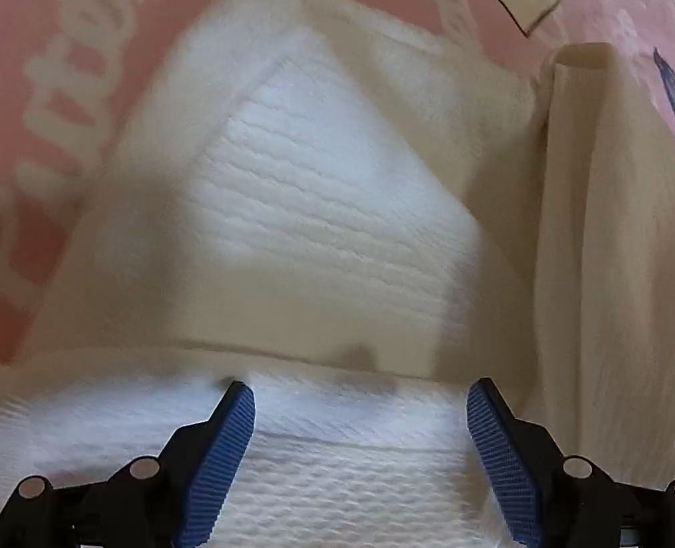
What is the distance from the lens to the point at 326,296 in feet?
0.465

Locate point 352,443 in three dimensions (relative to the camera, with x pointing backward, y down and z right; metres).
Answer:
(-0.143, 0.063, 0.005)

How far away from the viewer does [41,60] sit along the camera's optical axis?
11.2 centimetres

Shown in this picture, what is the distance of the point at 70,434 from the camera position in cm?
10.2

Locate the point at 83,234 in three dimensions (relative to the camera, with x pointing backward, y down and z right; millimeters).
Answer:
(-120, -14, -86)

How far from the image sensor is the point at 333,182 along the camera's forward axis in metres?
0.139

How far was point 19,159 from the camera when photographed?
0.369 ft

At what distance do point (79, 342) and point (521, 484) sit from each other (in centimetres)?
13.3

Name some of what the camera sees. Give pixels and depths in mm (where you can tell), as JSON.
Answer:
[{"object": "white textured garment", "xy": [340, 215], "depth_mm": 140}, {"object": "pink printed bedsheet", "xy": [19, 75]}]

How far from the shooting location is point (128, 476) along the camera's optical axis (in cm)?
7.0

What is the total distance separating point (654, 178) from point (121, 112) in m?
0.212

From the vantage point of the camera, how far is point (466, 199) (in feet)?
0.544

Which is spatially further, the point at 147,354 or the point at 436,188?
the point at 436,188

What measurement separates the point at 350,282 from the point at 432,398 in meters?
0.057

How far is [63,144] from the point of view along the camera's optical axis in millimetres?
120

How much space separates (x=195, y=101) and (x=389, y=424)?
0.443 feet

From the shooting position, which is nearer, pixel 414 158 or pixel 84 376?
pixel 84 376
